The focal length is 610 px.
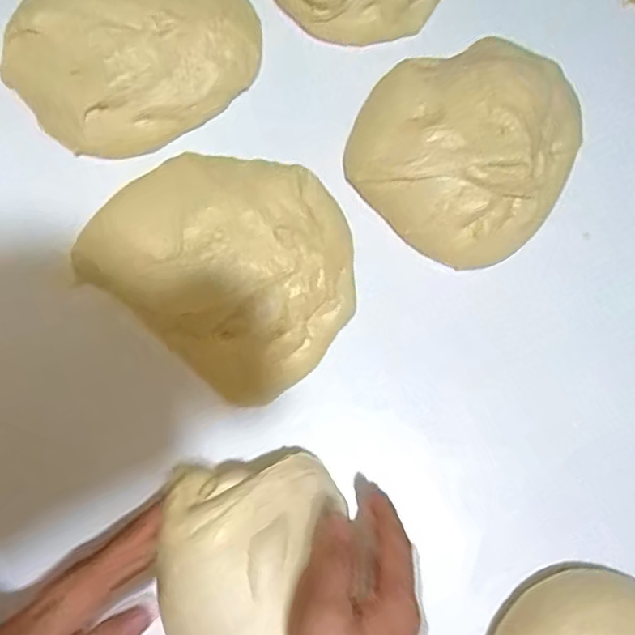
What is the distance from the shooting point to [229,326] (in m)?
0.51

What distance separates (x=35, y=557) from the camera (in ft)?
1.67

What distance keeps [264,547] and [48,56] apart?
0.46 m

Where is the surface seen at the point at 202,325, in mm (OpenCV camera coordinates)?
(-94, 6, 505)

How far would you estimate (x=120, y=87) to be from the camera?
21.43 inches

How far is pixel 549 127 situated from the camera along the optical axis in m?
0.55

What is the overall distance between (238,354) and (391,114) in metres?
0.25

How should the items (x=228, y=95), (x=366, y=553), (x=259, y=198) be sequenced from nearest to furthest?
(x=366, y=553), (x=259, y=198), (x=228, y=95)

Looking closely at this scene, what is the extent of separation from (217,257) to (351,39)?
10.81 inches

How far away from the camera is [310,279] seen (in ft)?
1.67

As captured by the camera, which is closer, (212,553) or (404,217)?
(212,553)

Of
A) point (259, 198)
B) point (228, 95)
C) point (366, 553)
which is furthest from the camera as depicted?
point (228, 95)

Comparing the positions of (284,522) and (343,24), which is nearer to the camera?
(284,522)

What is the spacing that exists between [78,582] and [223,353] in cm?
19.9

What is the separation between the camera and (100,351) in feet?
1.87

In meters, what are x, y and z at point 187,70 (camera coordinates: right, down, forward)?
(-0.117, -0.223, 0.554)

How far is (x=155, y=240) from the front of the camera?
51.0 cm

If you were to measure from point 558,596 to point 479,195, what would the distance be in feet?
1.08

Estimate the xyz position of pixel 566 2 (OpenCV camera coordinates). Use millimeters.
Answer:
(270, -341, 665)

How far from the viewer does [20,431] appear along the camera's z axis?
21.73 inches

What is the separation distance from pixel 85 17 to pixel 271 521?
0.45 meters

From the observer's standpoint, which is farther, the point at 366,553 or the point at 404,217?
the point at 404,217

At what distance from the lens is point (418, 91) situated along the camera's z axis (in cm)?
54.4
